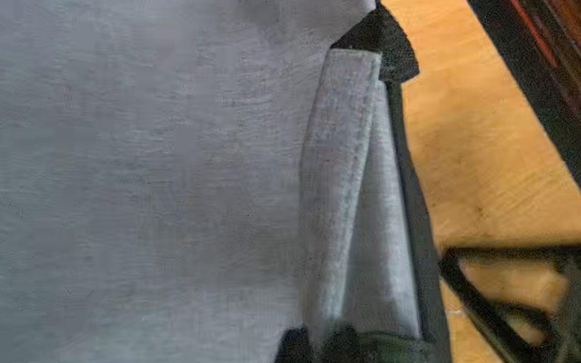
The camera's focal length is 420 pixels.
### From the viewpoint of this shot, is the surface at column 482, row 109 under 70 centimetres away?
Yes.

### Distance from the surface at column 59, row 298 to the surface at column 8, row 49 (centimeters)? Number only.
10.6

### From the camera, how far is the surface at column 324, row 275 (centimeters)? Number only.
9.4

### Tell me how far into the scene the surface at column 8, row 49 sits, measured from the camera. Report lengths in centimeters. Number only.
18.9

### Of the surface at column 451, row 175 and the surface at column 449, row 11, which sits deeper in the scene?
surface at column 449, row 11

### The surface at column 59, row 298 is how far from the camera (centimeters)? Number only.
16.9

### How far does the surface at column 529, row 203 lie from the point of view of this shot (centimeters)? Number only.
35.3

